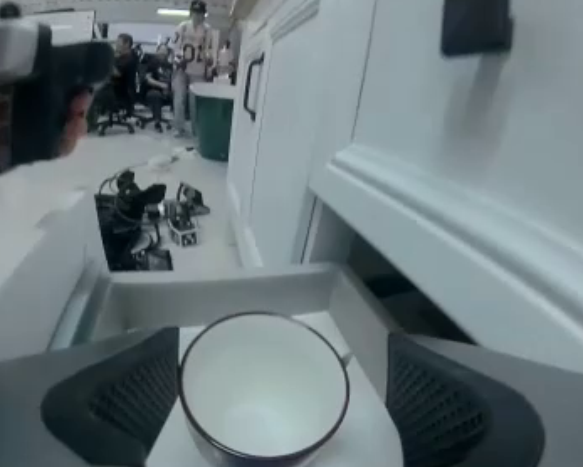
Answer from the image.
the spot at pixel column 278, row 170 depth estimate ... 0.327 m
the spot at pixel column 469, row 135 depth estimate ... 0.088 m
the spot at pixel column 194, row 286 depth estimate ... 0.208 m
